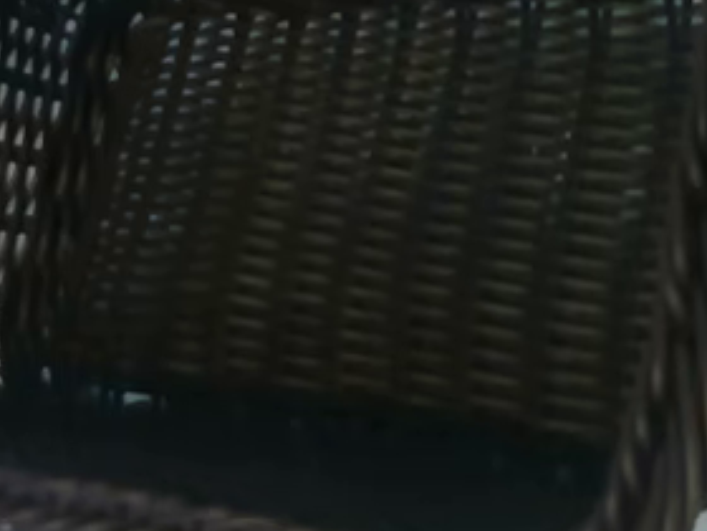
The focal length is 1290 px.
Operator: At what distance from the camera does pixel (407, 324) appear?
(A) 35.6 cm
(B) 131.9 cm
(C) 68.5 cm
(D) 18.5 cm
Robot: (A)
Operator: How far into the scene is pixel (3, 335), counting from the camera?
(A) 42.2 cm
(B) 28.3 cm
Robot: (A)
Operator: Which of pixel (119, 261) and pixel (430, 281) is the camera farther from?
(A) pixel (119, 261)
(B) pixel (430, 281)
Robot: (A)
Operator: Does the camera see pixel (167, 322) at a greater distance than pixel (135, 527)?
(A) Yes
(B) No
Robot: (A)
